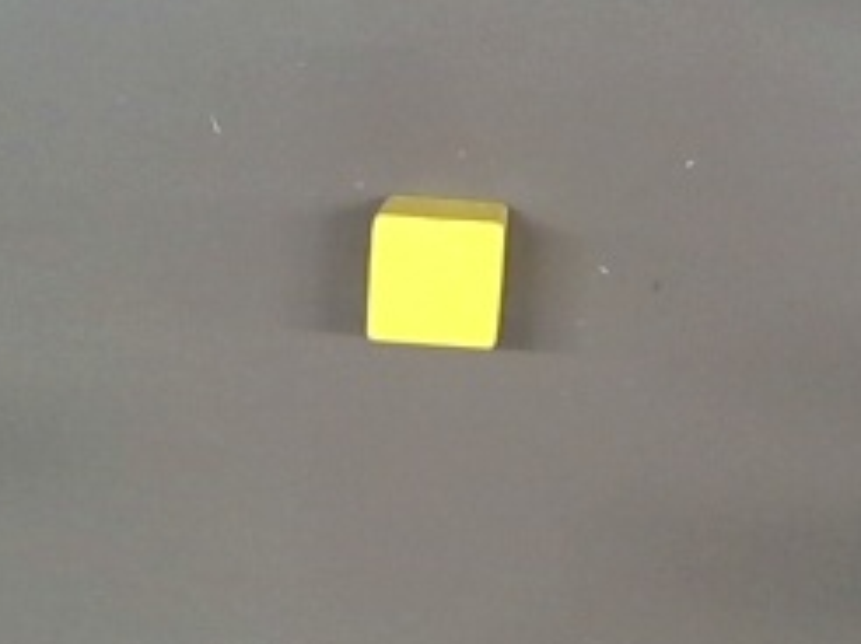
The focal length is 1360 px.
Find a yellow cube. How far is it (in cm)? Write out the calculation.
Position in the image: (442, 278)
Edges: (430, 348), (442, 202)
Apparent size = √((442 - 430)² + (348 - 202)²) = 146 px
Actual size ≈ 5.6 cm
Depth = focal length · actual size / apparent size = 1360 · 5.6 / 146 = 52.2 cm
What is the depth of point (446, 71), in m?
0.54
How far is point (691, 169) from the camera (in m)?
0.55
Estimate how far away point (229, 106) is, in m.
0.55
